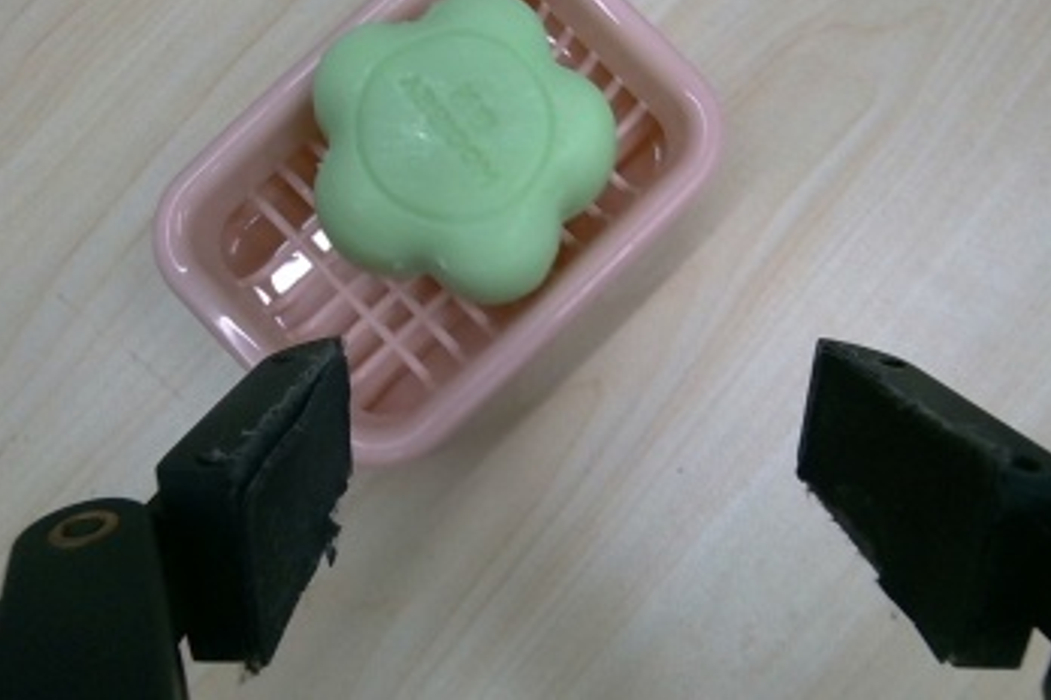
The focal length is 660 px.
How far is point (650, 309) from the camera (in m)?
0.180
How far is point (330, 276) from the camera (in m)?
0.164
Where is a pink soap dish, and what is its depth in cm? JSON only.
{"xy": [258, 276], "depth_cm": 16.3}
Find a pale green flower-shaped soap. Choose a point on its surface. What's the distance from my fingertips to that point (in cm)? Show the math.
Where the fingertips would meet: pixel (575, 381), depth ~ 11.4 cm
Pale green flower-shaped soap: pixel (472, 140), depth ~ 12.8 cm
Forward = object depth - fingertip depth = 12.8 - 11.4 = 1.4 cm
Right of the fingertips ~ -1.9 cm
Down from the fingertips ~ -4.6 cm
Straight-line distance = sqrt(forward**2 + right**2 + down**2) = sqrt(1.4**2 + (-1.9)**2 + (-4.6)**2) = 5.2 cm
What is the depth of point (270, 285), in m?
0.163
